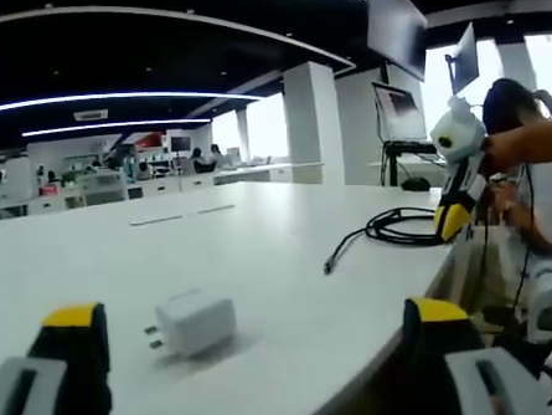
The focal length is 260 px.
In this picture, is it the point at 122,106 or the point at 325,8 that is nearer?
the point at 325,8

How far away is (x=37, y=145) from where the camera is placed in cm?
454.7

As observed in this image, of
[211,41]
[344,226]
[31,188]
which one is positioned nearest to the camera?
[344,226]

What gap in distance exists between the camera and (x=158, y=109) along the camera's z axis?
556.5 centimetres

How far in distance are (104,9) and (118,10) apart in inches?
6.29

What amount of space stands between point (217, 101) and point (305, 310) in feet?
20.619

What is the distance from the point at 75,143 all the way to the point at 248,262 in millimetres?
7171

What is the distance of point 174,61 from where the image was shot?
3.550 m

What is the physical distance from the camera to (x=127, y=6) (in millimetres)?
1787

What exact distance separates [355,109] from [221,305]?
5.413 metres

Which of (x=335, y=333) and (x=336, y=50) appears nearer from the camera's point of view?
(x=335, y=333)

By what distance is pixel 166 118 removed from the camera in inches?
225.93

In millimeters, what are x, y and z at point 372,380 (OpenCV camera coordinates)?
(66, 114, 136)

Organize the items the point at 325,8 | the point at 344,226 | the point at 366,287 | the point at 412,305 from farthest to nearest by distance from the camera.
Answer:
the point at 325,8 → the point at 344,226 → the point at 366,287 → the point at 412,305

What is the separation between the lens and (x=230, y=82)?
5036mm

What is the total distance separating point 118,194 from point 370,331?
226.3 cm

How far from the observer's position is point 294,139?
4827mm

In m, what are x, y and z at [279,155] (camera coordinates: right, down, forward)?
(0.087, -1.125, 5.662)

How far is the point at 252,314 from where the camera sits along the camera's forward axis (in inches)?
8.17

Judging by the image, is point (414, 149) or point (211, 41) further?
point (211, 41)

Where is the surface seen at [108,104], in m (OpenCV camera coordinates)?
(-3.733, -2.247, 4.645)

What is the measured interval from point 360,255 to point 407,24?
3.534 ft

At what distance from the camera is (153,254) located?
0.361 meters
